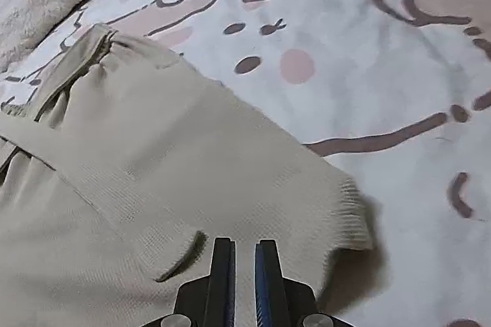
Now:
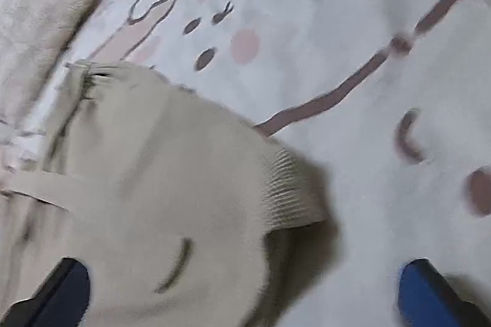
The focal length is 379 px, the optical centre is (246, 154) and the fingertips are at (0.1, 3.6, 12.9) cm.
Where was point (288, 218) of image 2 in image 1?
[352, 239]
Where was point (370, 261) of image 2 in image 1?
[419, 292]
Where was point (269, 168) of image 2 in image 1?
[335, 189]
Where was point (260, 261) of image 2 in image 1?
[318, 273]
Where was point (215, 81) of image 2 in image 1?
[257, 89]
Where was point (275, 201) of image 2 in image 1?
[342, 221]
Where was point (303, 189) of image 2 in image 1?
[362, 217]
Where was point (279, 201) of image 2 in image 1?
[345, 222]
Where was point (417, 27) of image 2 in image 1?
[474, 102]
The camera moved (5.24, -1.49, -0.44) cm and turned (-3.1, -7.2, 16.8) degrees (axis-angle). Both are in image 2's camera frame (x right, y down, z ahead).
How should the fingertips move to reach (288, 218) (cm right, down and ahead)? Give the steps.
In image 1: (352, 239)
Lens distortion: small
Corrected for the turn = (352, 239) rotated by (3.1, 7.2, -16.8) degrees = (422, 179)
Parallax in x = 422 - 288 = 134 px
Pixels from centre = 422 - 246 = 176 px
Depth = (focal length * move right - pixels from centre * move ahead) / parallax = (379 * 5.24 - 176 * (-0.44)) / 134 = (1985.96 - (-77.44)) / 134 = 2063.4 / 134 = 15.4 cm
Right of the camera = (x - centre x) * depth / focal length = (288 - 246) * 15.4 / 379 = 1.7 cm
Down from the camera = (y - centre y) * depth / focal length = (218 - 154) * 15.4 / 379 = 2.6 cm
Offset = (right, down, depth) - fingertips = (1.7, 2.6, 15.4) - (0.1, 3.6, 12.9) = (1.6, -1.0, 2.5) cm
If I closed now, would that point be between the fingertips? no
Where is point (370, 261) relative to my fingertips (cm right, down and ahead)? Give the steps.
In image 1: (419, 292)
Lens distortion: too large to triangulate
Estimated depth: about 13.5 cm
Right of the camera: about 4.7 cm
Down from the camera: about 4.1 cm
Offset = (right, down, depth) - fingertips = (4.7, 4.1, 13.5) - (0.1, 3.6, 12.9) = (4.6, 0.5, 0.6) cm
If I closed now, would that point be between the fingertips? maybe
